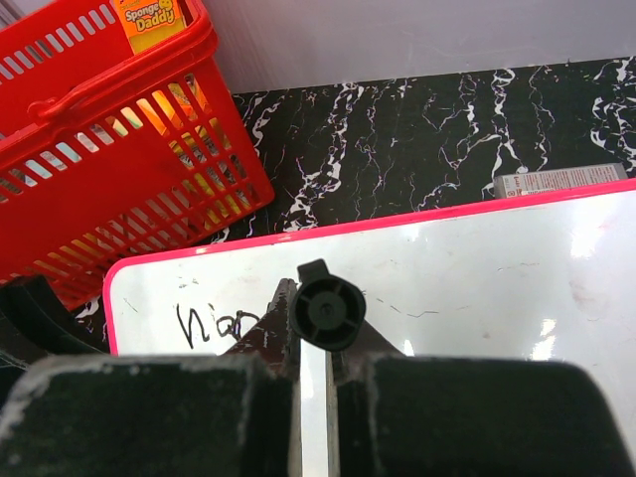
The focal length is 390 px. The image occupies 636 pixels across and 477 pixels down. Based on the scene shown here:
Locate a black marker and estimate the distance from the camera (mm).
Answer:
(328, 311), 81 mm

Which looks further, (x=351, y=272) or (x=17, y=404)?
(x=351, y=272)

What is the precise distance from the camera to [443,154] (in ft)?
1.550

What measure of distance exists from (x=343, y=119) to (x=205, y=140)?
0.226 m

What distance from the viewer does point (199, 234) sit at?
1.635ft

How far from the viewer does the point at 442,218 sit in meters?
0.206

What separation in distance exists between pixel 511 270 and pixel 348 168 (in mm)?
334

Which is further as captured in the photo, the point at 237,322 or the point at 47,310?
the point at 47,310

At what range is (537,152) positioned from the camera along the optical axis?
0.434m

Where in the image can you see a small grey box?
(558, 181)

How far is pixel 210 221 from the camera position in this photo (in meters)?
0.486

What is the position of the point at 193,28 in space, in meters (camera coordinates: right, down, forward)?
(-0.100, -0.166, 0.298)

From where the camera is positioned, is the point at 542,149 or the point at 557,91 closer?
the point at 542,149

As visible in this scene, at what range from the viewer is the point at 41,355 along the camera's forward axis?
0.244 meters

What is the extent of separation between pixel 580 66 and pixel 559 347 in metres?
0.448

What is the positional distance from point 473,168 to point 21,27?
0.591 metres

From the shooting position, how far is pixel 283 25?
0.547m

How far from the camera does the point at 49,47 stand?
51.2cm

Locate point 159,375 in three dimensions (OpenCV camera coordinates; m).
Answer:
(-0.015, 0.012, 0.035)
